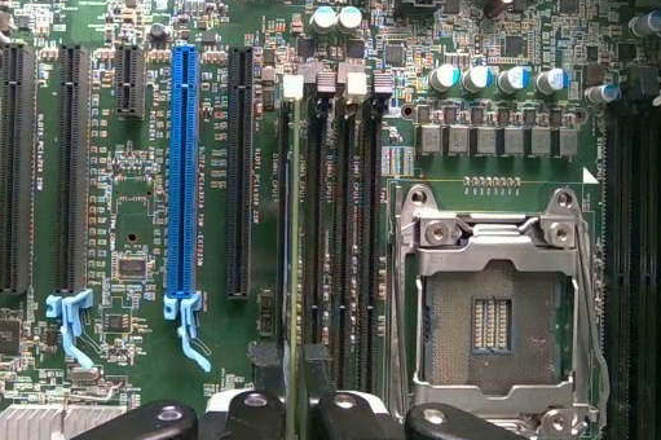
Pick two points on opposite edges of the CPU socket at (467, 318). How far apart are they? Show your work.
True size ≈ 7.7 cm
Edge pixels: (390, 316), (596, 322)
Size in pixels = √((596 − 390)² + (322 − 316)²) = 206 px
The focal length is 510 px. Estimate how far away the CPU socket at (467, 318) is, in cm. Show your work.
Distance from the camera = focal length × true size ÷ size in pixels = 510 × 7.7 ÷ 206 = 19.1 cm
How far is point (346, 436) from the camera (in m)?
0.085
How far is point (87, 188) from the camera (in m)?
0.191
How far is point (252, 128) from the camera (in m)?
0.189
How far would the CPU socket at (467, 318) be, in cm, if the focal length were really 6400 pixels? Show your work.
Distance from the camera = focal length × true size ÷ size in pixels = 6400 × 7.7 ÷ 206 = 239.2 cm
